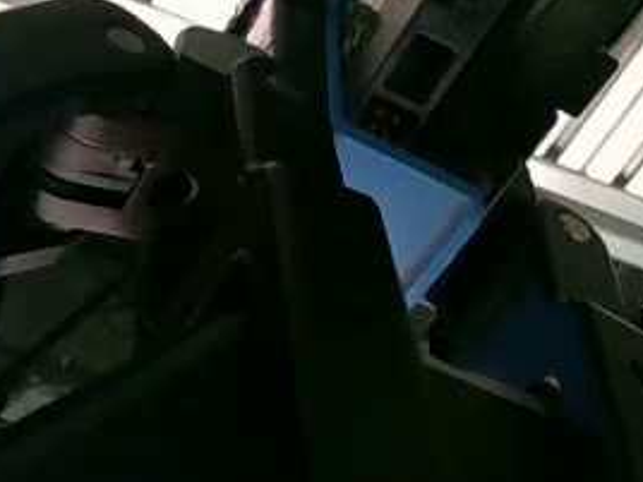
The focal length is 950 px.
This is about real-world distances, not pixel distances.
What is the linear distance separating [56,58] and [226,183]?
0.03 meters

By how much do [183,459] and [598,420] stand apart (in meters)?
0.04

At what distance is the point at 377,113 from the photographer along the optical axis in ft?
0.44

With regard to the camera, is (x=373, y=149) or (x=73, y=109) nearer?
(x=73, y=109)

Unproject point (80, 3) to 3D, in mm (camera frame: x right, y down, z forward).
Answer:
(-29, -28, 111)

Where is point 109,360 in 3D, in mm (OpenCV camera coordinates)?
(-360, 199, 1642)

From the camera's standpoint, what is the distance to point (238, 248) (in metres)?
0.10

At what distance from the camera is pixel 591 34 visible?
12.1cm

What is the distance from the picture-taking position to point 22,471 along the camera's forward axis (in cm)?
6.8

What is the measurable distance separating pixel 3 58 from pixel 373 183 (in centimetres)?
5.3

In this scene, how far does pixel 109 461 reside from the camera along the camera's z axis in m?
0.07

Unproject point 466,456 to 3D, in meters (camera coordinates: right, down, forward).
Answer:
(0.013, 0.019, 0.089)

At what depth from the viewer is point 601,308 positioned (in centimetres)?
11.7

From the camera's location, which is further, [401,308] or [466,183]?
[466,183]

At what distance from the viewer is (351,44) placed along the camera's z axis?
141mm

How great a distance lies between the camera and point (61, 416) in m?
0.07

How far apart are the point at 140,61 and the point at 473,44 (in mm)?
46

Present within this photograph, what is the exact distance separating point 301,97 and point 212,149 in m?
0.01

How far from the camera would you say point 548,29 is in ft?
0.40

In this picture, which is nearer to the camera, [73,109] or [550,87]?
[73,109]
